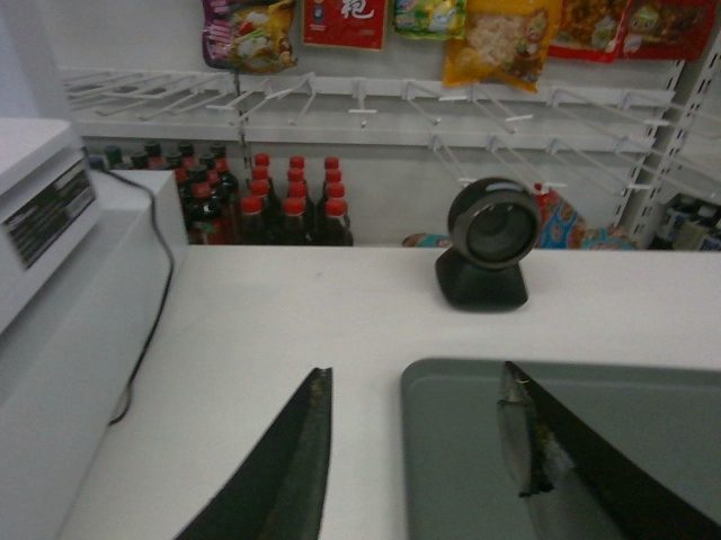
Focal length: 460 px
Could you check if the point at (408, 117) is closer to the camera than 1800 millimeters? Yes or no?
yes

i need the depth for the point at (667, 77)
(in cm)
The camera is 92.8 centimeters from the point at (667, 77).

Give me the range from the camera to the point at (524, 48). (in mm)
Looks like 829 millimeters.

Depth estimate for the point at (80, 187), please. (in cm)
Around 32.3 centimeters.

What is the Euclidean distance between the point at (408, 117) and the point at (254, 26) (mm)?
Straight line: 333 millimeters.

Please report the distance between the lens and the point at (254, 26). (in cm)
That's 77.1 centimeters.

